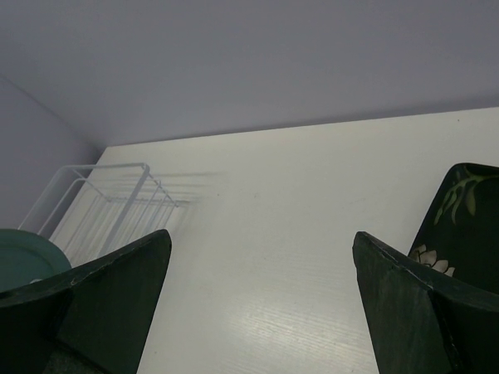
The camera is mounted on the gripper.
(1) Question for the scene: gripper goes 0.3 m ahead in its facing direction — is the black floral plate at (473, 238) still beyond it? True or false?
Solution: False.
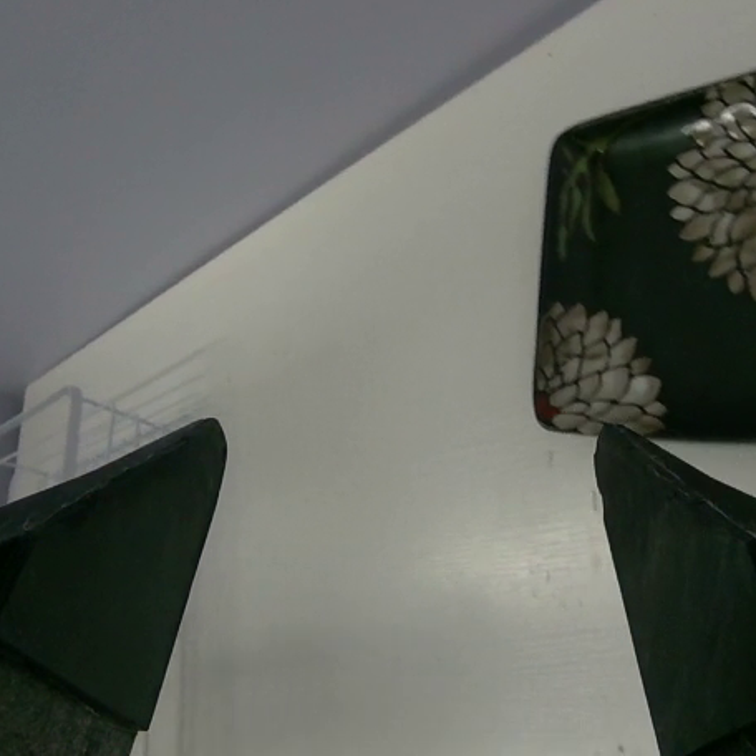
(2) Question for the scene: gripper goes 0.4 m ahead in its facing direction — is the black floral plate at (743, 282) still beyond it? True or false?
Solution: False.
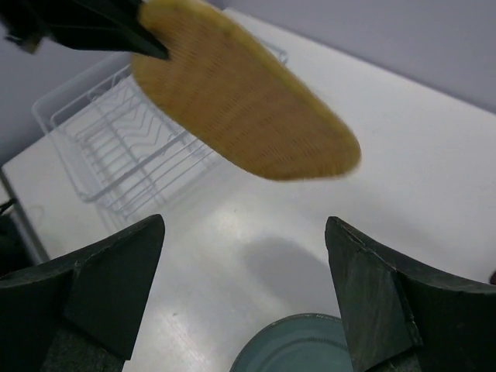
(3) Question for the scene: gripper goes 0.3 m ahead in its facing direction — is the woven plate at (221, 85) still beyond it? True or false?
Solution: False.
